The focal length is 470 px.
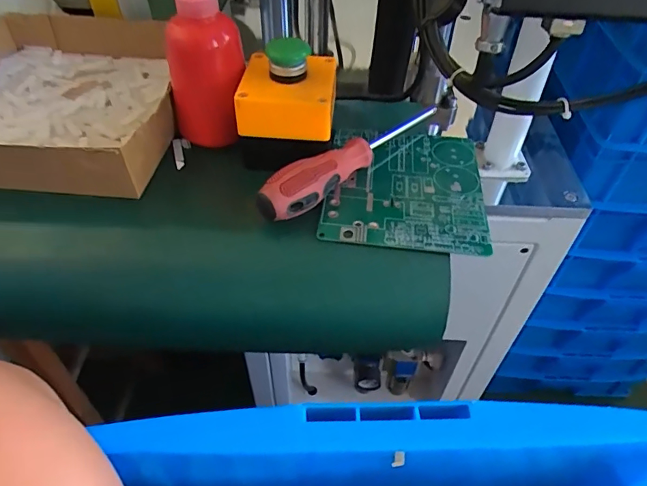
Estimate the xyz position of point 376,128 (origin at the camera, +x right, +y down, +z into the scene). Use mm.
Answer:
(48, -103, 422)

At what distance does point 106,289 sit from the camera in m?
0.339

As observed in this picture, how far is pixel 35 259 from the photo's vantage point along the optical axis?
13.44 inches

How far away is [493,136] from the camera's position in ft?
1.802

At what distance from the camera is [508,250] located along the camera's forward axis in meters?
0.565

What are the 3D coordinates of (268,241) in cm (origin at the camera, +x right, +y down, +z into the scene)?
(-4.0, -0.1, 33.6)

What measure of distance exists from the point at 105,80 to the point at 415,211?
0.341 metres

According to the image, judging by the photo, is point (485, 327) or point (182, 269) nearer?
point (182, 269)

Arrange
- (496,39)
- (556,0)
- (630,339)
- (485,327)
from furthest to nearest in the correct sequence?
(630,339), (485,327), (496,39), (556,0)

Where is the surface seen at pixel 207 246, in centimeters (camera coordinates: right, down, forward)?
(-8.5, 0.3, 34.1)

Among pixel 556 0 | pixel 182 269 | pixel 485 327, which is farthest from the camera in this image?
pixel 485 327

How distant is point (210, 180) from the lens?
38.0 cm

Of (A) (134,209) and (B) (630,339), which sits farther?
(B) (630,339)

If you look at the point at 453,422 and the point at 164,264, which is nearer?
the point at 453,422

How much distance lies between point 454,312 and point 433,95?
0.307m

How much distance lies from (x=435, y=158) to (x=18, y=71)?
43.2cm

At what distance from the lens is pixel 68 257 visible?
342mm

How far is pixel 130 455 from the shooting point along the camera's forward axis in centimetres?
28.9

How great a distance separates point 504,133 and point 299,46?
0.977 ft

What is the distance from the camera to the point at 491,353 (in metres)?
0.723

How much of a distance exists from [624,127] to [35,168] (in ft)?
2.290

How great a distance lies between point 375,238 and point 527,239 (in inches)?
11.68

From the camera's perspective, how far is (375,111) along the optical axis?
43.8 centimetres
